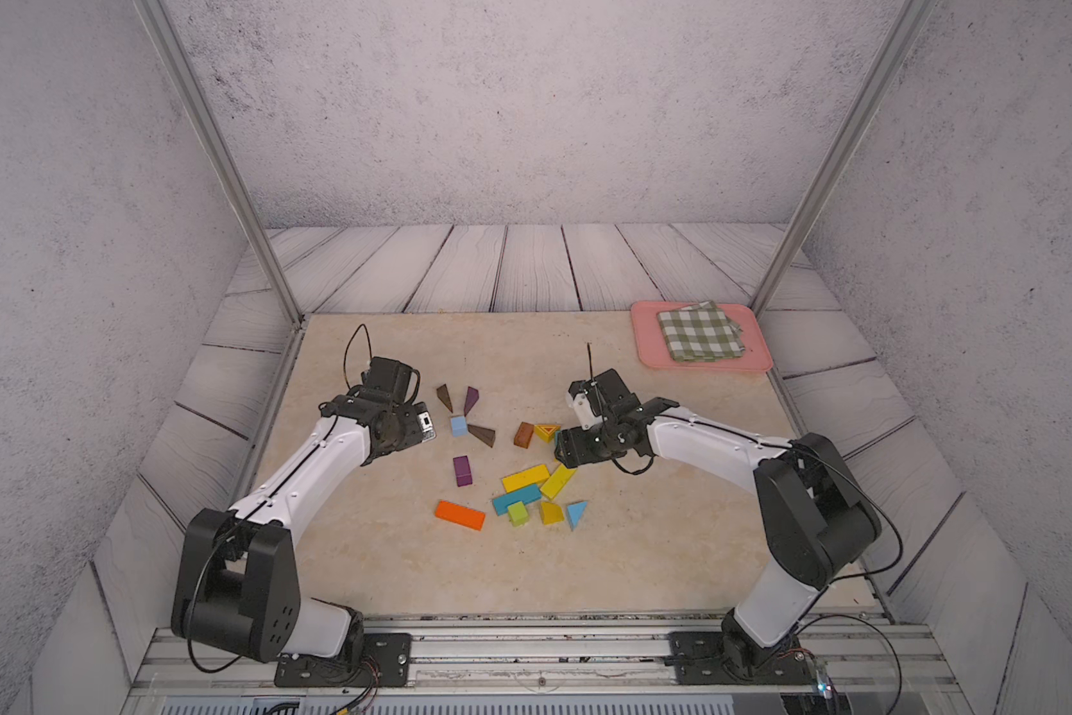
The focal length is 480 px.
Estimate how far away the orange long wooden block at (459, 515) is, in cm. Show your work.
Actual size ≈ 9.3 cm
Endpoints: (435, 508), (483, 522)
Apparent size = √((483 - 435)² + (522 - 508)²) = 50 px
Distance = focal length · actual size / apparent size = 480 · 9.3 / 50 = 89.3 cm
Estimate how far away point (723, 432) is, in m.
0.580
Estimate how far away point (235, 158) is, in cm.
95.7
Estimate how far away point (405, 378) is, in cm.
72.8
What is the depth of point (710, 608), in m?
0.803
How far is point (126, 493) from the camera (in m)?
0.703
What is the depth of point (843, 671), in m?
0.746
